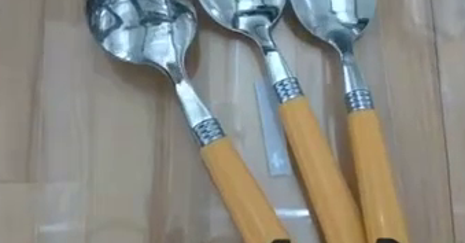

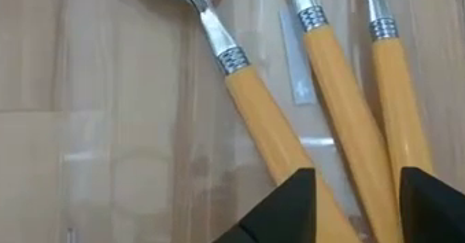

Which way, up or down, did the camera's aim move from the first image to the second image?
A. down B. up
A.
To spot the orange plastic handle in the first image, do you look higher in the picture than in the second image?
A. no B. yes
A.
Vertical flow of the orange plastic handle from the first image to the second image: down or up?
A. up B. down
A.
